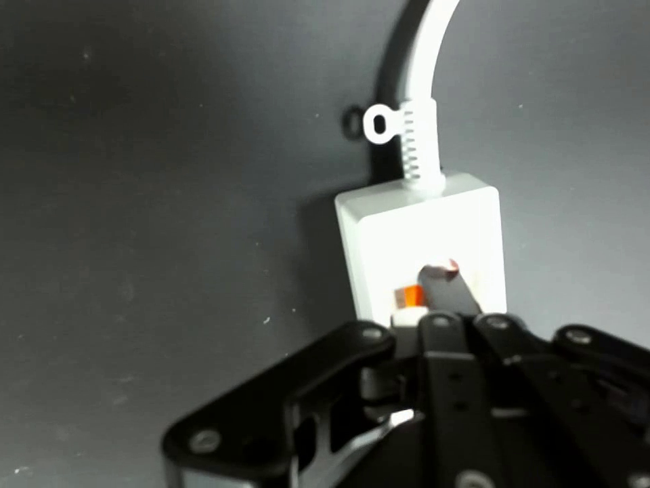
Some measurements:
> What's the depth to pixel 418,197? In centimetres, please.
Along the camera's viewing axis, pixel 418,197 is 16.8 centimetres out.
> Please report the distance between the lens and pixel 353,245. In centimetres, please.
From the lens, pixel 353,245 is about 17.4 centimetres away.
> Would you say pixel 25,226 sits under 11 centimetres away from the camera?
No
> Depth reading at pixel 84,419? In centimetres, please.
Pixel 84,419 is at a depth of 19.7 centimetres.
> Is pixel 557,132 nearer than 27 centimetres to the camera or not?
Yes
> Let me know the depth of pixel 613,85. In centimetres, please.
Pixel 613,85 has a depth from the camera of 19.6 centimetres.
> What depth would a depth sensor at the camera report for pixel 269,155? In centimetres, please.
The depth of pixel 269,155 is 17.9 centimetres.
